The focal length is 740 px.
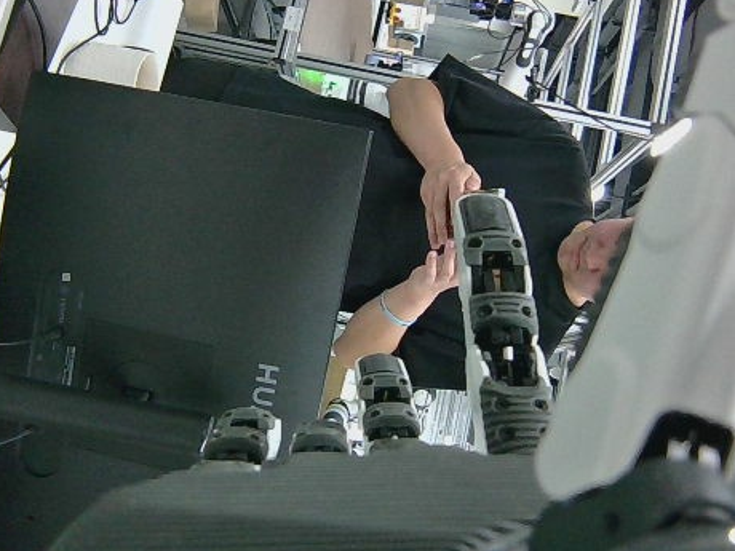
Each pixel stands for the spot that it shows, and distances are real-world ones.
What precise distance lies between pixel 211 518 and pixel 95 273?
0.612 meters

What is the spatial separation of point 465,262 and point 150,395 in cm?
49.8

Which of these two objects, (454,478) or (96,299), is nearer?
(454,478)

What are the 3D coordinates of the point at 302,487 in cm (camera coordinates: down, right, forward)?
(2.8, -0.9, 9.8)

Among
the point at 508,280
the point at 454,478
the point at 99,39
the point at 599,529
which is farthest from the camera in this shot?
the point at 99,39

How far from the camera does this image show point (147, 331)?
0.658 meters

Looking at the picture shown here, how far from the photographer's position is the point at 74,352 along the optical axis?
26.33 inches

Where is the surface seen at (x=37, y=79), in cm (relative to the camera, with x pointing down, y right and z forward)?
(-17.8, -29.9, 65.8)

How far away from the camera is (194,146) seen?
64.2 cm

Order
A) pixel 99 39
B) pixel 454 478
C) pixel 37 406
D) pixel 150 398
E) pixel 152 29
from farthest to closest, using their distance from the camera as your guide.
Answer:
pixel 152 29 > pixel 99 39 > pixel 150 398 > pixel 37 406 > pixel 454 478

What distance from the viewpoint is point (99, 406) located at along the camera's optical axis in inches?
23.05

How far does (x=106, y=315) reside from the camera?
2.168 ft

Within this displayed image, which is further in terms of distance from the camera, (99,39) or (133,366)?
(99,39)

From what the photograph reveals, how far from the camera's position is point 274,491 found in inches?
3.86

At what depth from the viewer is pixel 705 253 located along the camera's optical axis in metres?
0.078

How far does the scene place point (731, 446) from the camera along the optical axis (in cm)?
8.2

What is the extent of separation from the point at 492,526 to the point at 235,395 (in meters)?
0.588

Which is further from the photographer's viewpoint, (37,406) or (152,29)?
(152,29)

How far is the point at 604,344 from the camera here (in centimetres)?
8.7

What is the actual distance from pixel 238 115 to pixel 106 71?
0.369m

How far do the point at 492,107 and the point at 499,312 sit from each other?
3.727 ft

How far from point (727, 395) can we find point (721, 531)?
0.048ft

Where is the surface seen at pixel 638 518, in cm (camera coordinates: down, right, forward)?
(2.4, 2.7, 7.4)
